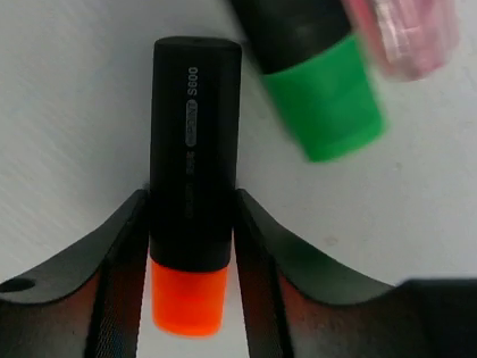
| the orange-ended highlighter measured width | 25 millimeters |
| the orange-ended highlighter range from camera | 119 millimeters |
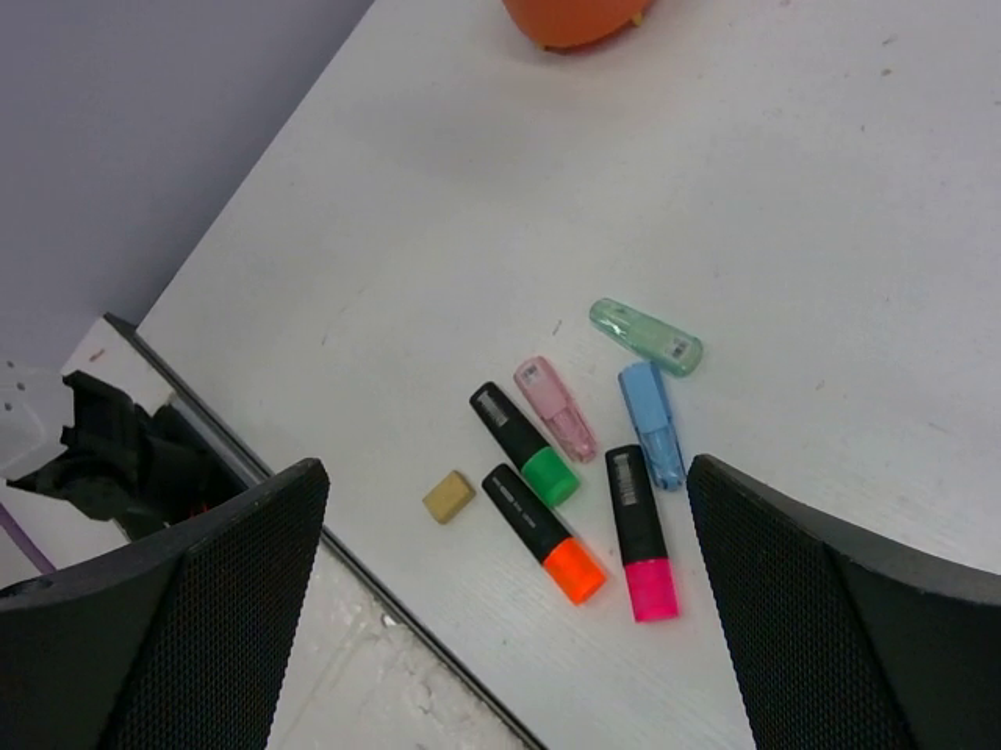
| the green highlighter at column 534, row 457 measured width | 25 millimeters |
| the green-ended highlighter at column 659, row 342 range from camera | 401 millimeters |
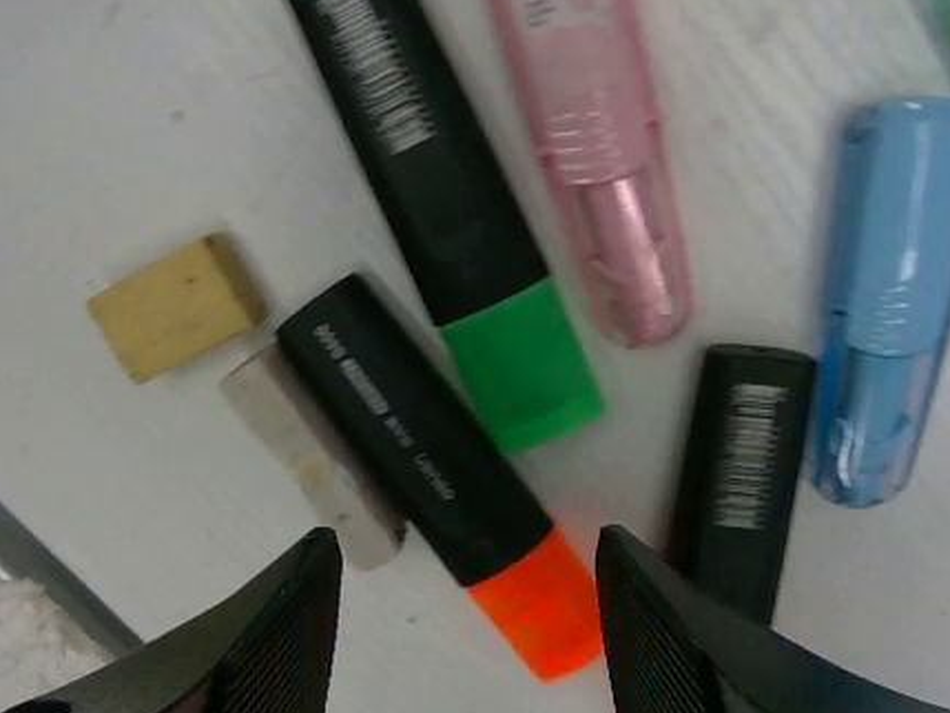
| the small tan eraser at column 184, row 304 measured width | 21 millimeters |
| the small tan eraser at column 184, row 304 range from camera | 187 millimeters |
